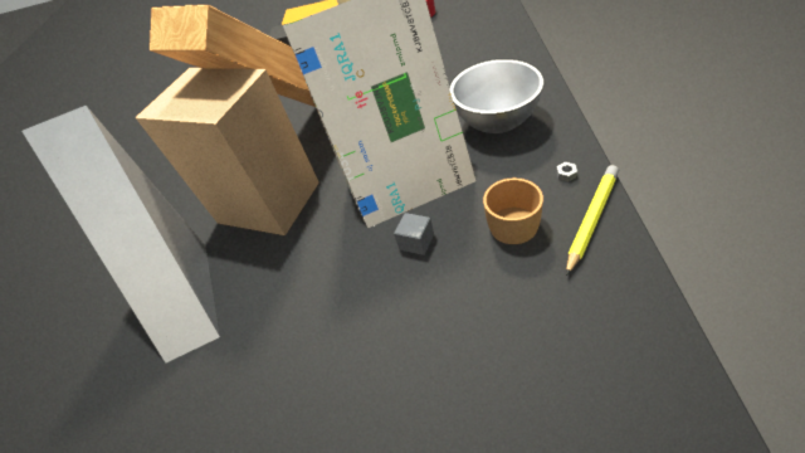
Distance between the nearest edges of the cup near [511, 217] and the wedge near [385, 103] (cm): 4.7
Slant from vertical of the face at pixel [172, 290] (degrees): 35
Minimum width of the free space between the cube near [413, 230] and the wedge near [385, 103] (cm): 2.4
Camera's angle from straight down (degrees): 42
